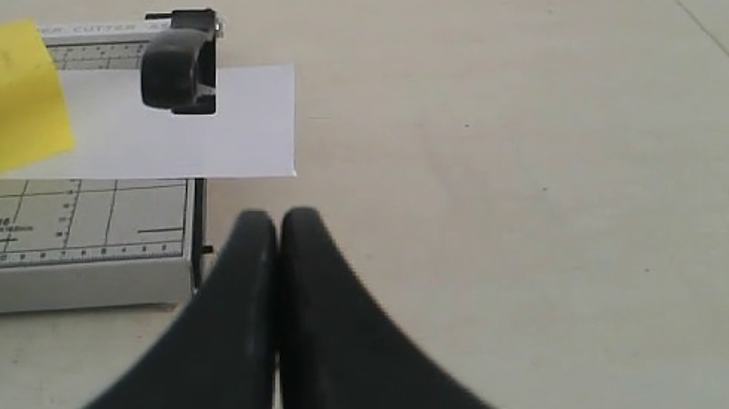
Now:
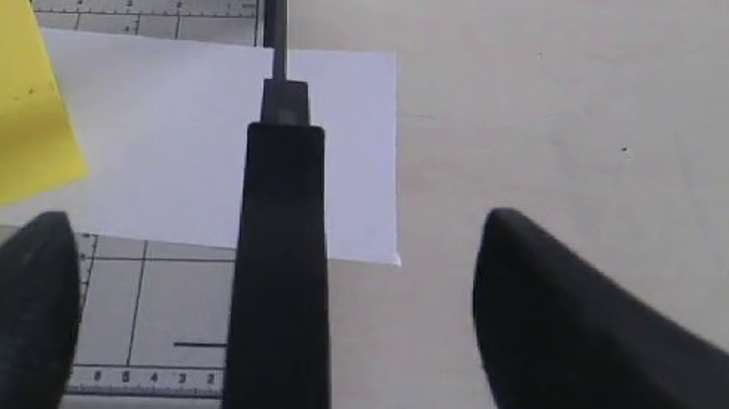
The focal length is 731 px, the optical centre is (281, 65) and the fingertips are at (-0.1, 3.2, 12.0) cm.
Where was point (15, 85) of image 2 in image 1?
[26, 64]
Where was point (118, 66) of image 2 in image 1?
[94, 87]
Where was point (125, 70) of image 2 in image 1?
[100, 89]
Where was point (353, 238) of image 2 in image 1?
[260, 165]
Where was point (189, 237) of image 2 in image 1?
[147, 174]
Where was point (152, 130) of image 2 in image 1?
[120, 119]
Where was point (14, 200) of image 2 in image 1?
[21, 163]
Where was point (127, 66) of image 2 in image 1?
[101, 87]
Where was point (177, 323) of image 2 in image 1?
[139, 220]
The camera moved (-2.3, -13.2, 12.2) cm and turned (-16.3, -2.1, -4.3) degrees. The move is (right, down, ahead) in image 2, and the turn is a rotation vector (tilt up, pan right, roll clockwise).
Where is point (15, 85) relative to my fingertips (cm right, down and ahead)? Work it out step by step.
In image 1: (26, 64)
Lens distortion: small
Corrected for the turn = (26, 64) rotated by (16.3, 2.1, 4.3) degrees = (54, -168)
Parallax in y = -168 - 85 = -253 px
Pixels from centre = -168 - 65 = -233 px
Depth = (focal length * move down - pixels from centre * move ahead) / parallax = (731 * (-13.2) - (-233) * 12.2) / (-253) = (-9649.2 - (-2842.6)) / (-253) = -6806.6 / (-253) = 26.9 cm
Right of the camera = (x - centre x) * depth / focal length = (15 - 281) * 26.9 / 731 = -9.8 cm
Down from the camera = (y - centre y) * depth / focal length = (85 - 65) * 26.9 / 731 = 0.7 cm
Offset = (right, down, depth) - fingertips = (-9.8, 0.7, 26.9) - (-0.1, 3.2, 12.0) = (-9.7, -2.5, 14.9) cm
Would the fingertips close on that exact spot? no
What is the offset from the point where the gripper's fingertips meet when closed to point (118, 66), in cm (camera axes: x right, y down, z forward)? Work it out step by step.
In image 1: (94, 87)
Lens distortion: small
Corrected for the turn = (94, 87) rotated by (16.3, 2.1, 4.3) degrees = (123, -138)
Parallax in y = -138 - 66 = -204 px
Pixels from centre = -138 - 65 = -203 px
Depth = (focal length * move down - pixels from centre * move ahead) / parallax = (731 * (-13.2) - (-203) * 12.2) / (-204) = (-9649.2 - (-2476.6)) / (-204) = -7172.6 / (-204) = 35.2 cm
Right of the camera = (x - centre x) * depth / focal length = (118 - 281) * 35.2 / 731 = -7.8 cm
Down from the camera = (y - centre y) * depth / focal length = (66 - 65) * 35.2 / 731 = 0.0 cm
Offset = (right, down, depth) - fingertips = (-7.8, 0.0, 35.2) - (-0.1, 3.2, 12.0) = (-7.7, -3.2, 23.2) cm
Would the fingertips close on that exact spot? no
